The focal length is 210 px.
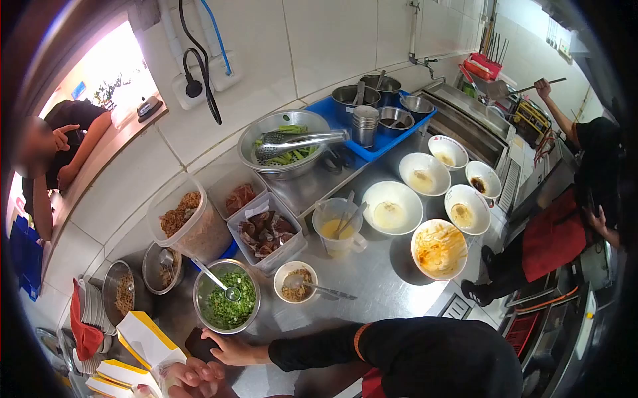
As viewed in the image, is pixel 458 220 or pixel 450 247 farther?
pixel 458 220

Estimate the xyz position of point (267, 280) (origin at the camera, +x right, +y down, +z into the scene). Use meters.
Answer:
(-0.133, 0.195, 0.465)

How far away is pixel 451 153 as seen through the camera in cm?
60.9

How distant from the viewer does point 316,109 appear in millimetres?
594

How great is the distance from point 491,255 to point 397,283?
1.383m

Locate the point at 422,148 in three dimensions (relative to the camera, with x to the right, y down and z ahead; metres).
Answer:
(0.422, -0.218, 0.763)

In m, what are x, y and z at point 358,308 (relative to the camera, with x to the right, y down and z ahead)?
(0.083, 0.241, 0.408)

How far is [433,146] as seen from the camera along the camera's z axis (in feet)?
2.050

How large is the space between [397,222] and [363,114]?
28.2 centimetres

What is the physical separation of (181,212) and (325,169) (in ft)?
1.300

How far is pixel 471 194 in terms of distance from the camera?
487 millimetres

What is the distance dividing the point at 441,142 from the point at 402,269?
0.471 metres

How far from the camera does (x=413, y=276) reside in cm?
43.3

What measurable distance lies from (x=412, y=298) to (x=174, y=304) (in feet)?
2.140

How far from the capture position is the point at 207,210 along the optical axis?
40.8 cm

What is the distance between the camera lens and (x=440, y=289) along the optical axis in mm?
404

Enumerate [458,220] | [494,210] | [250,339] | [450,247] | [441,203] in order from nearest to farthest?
1. [250,339]
2. [450,247]
3. [458,220]
4. [441,203]
5. [494,210]

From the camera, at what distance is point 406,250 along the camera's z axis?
47.4cm

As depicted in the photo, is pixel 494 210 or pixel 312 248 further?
pixel 494 210

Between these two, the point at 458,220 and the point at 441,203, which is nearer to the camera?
the point at 458,220

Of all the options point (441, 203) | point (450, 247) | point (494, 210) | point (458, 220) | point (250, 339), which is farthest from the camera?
point (494, 210)

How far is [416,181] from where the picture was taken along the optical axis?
56.9 cm

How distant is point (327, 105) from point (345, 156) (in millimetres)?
217
